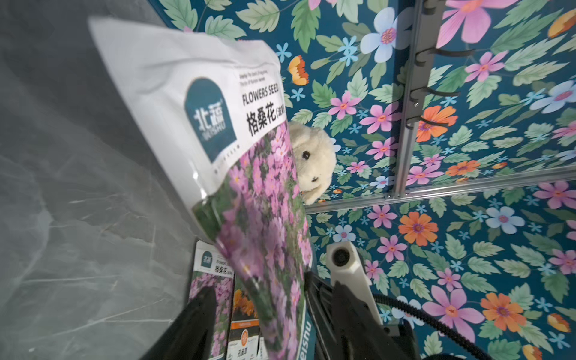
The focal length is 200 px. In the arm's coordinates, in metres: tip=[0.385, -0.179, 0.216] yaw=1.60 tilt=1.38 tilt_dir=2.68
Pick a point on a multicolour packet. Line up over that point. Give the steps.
Multicolour packet: pixel (199, 85)
Going straight down, the gripper lands at: (274, 295)
Offset right in the picture: about -0.071 m
Offset up in the picture: about 0.054 m
Picture right, in the arm's axes = (cos(yaw), sin(yaw)) = (cos(1.60), sin(1.60)) = (-0.029, 1.000)
Picture up, in the arm's axes = (-sin(yaw), cos(yaw)) = (-1.000, -0.029)
Move = offset right * picture right + offset up * picture up = -0.071 * (-0.029, 1.000) + 0.054 * (-1.000, -0.029) = (-0.052, -0.073) m
Target = tip + move = (0.385, -0.179) + (-0.052, -0.073) = (0.333, -0.252) m
Length of the move = sqrt((-0.052)^2 + (-0.073)^2) = 0.090 m
Already lined up (within 0.02 m)? 0.090 >= 0.02, so no
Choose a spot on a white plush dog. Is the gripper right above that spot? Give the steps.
White plush dog: pixel (315, 155)
Going straight down, the gripper lands at: (274, 295)
Offset right in the picture: about 0.177 m
Offset up in the picture: about 0.217 m
Picture right, in the arm's axes = (cos(yaw), sin(yaw)) = (cos(1.60), sin(1.60)) = (-0.029, 1.000)
Picture up, in the arm's axes = (-sin(yaw), cos(yaw)) = (-1.000, -0.029)
Move = offset right * picture right + offset up * picture up = 0.177 * (-0.029, 1.000) + 0.217 * (-1.000, -0.029) = (-0.222, 0.171) m
Target = tip + move = (0.385, -0.179) + (-0.222, 0.171) = (0.163, -0.008) m
Length of the move = sqrt((-0.222)^2 + 0.171^2) = 0.280 m
Lined up (within 0.02 m)? 0.280 >= 0.02, so no
